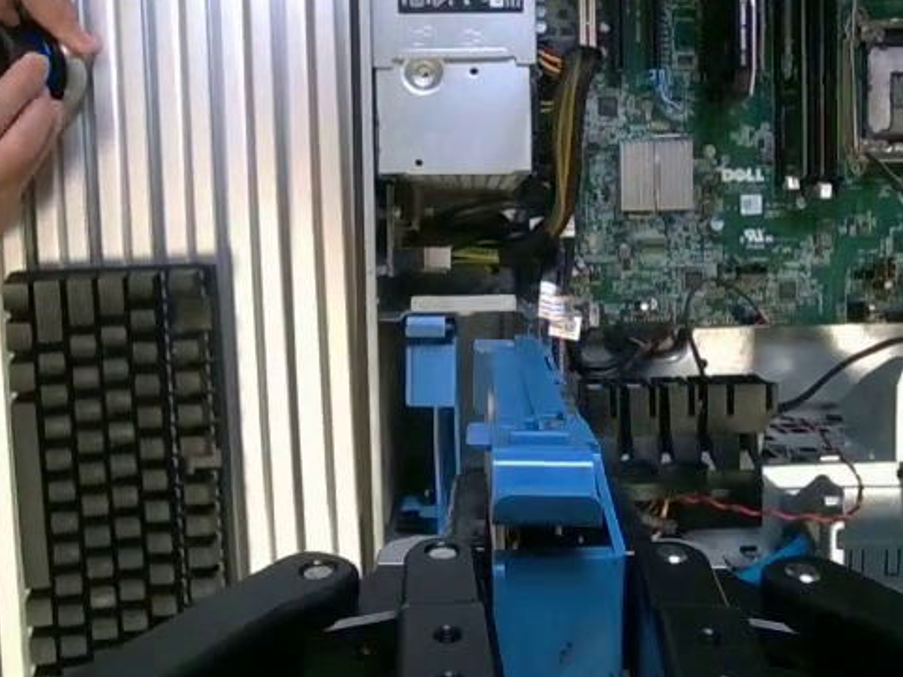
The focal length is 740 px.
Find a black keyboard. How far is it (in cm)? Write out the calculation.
Pixel: (115, 349)
Edge pixels: (17, 481), (223, 466)
Size in pixels = √((223 − 17)² + (481 − 466)²) = 207 px
Real size ≈ 12.0 cm
Distance = focal length × real size ÷ size in pixels = 740 × 12.0 ÷ 207 = 42.9 cm
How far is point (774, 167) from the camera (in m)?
0.453
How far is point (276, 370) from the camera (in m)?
0.476
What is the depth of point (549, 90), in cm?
41.7
